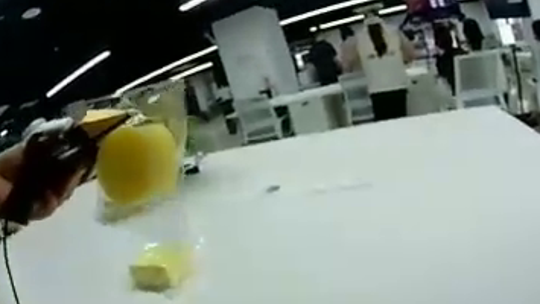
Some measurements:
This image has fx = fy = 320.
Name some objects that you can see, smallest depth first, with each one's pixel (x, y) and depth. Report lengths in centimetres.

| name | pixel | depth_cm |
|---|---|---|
| yellow round object | [136, 164] | 27.0 |
| yellow block in plastic | [160, 268] | 46.4 |
| white office chair | [478, 75] | 191.5 |
| white office chair | [426, 95] | 266.1 |
| white office chair | [359, 110] | 296.1 |
| white office chair | [259, 122] | 363.8 |

